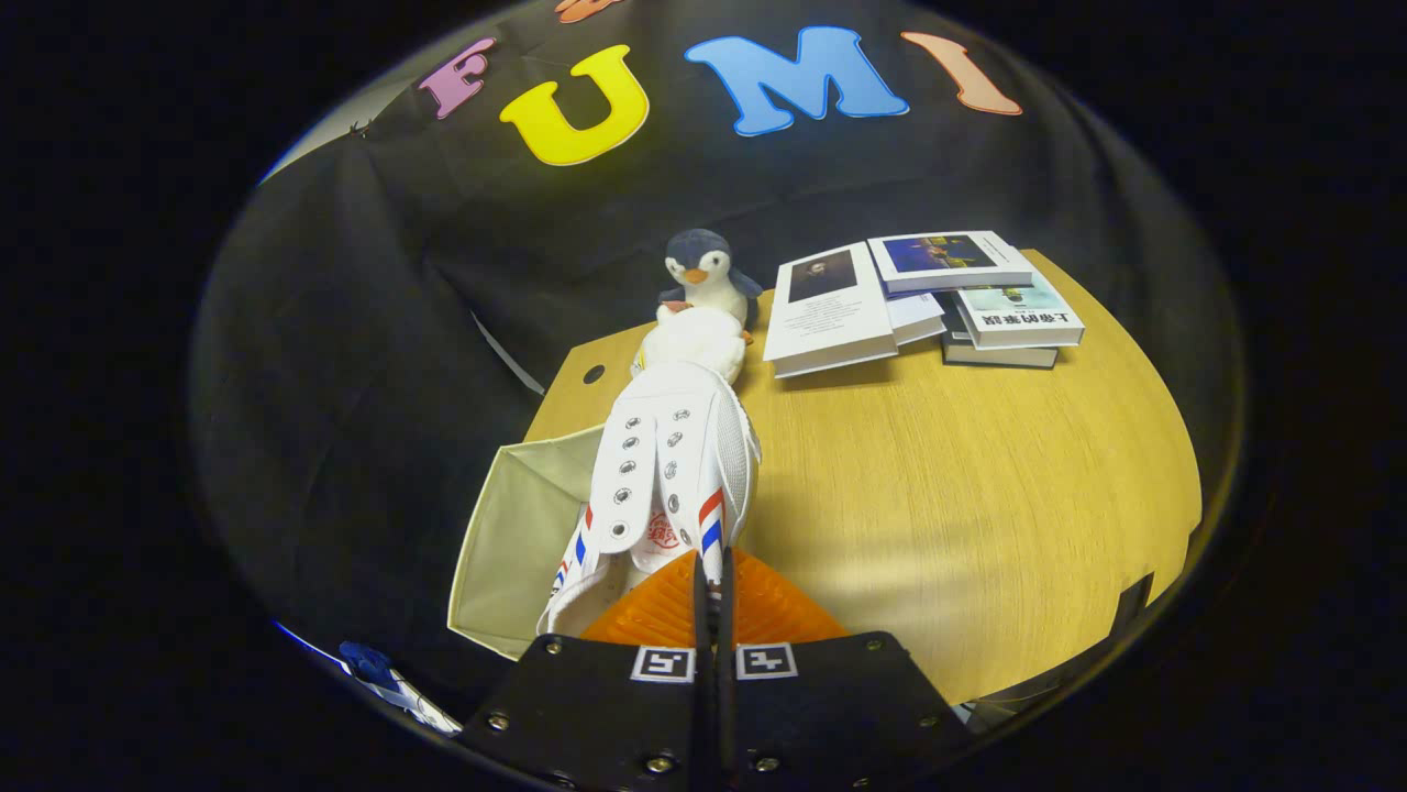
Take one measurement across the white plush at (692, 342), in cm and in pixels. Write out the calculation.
True size ≈ 14.7 cm
Opposite edges: (643, 339), (745, 347)
Size in pixels = √((745 − 643)² + (347 − 339)²) = 102 px
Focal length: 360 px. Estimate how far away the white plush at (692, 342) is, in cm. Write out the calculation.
Depth = focal length × true size ÷ size in pixels = 360 × 14.7 ÷ 102 = 51.9 cm
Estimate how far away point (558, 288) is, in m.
0.819
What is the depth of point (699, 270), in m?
0.501
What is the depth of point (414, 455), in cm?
68.4
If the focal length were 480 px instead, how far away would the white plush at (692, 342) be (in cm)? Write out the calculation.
Depth = focal length × true size ÷ size in pixels = 480 × 14.7 ÷ 102 = 69.2 cm
